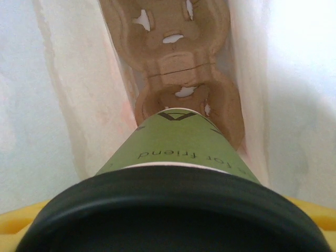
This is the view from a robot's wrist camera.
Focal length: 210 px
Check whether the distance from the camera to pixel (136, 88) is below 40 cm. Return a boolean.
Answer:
True
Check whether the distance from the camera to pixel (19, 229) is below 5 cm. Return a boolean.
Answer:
False
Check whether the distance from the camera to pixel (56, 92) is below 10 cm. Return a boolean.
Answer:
False
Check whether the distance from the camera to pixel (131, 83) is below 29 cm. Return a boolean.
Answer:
True
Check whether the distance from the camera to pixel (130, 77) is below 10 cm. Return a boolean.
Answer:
False
